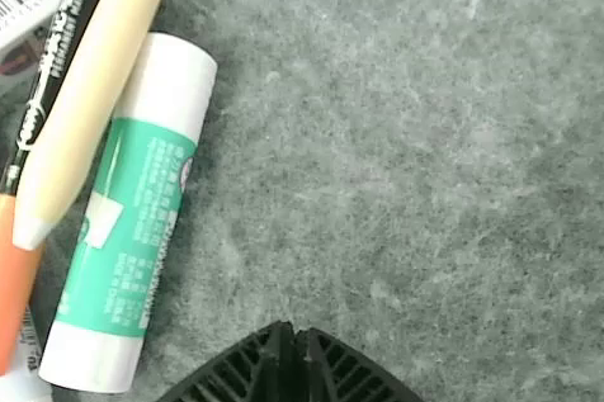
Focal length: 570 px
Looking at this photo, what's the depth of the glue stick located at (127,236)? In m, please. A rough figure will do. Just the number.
0.13
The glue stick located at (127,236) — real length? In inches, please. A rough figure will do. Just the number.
3
